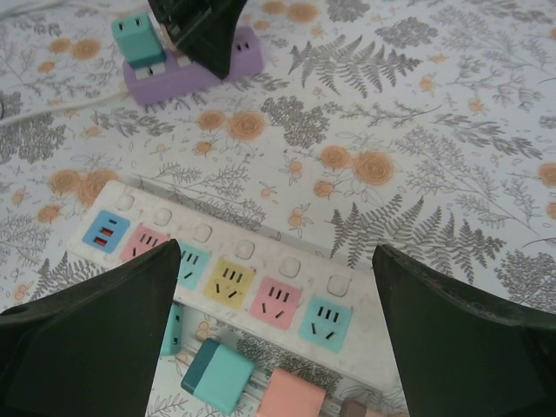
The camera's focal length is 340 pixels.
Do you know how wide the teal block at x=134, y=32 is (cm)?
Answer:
4.4
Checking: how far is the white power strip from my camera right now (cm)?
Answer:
26.9
